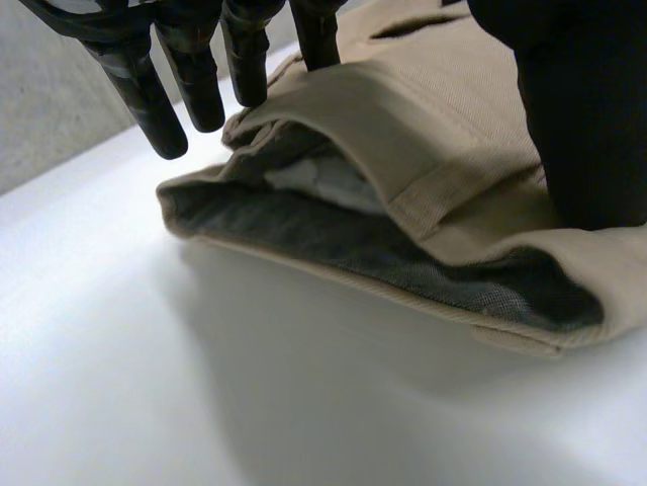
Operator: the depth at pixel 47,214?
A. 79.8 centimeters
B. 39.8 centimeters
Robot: B
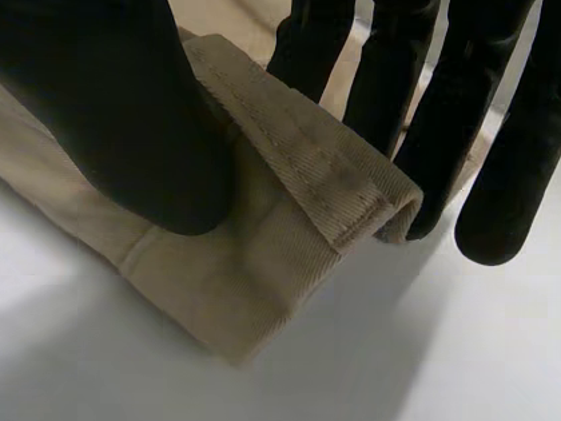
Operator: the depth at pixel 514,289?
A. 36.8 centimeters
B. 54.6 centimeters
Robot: A
